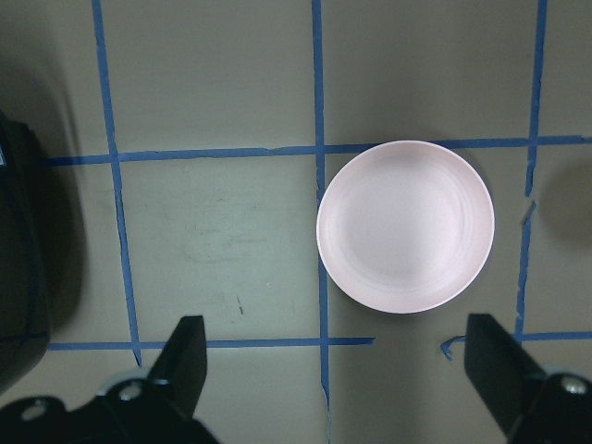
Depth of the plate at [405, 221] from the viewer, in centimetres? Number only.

50.6

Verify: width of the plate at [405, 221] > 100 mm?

Yes

